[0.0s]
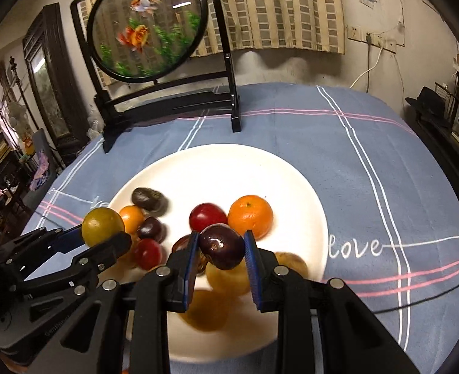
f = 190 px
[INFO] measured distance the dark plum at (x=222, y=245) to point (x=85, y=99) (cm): 172
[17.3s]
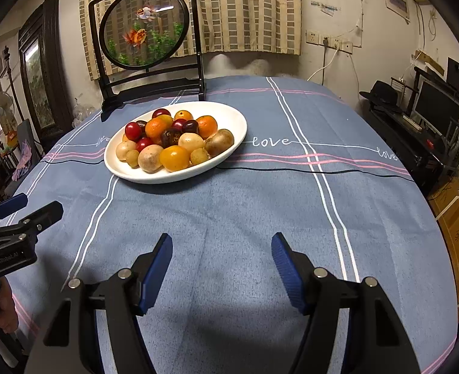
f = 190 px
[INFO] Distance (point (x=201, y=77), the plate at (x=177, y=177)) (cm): 41
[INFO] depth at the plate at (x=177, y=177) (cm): 22
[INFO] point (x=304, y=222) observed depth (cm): 19
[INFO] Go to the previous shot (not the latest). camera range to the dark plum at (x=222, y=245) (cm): 10
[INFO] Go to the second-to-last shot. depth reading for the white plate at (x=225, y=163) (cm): 25
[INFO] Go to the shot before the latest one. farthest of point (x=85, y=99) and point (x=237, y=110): point (x=85, y=99)
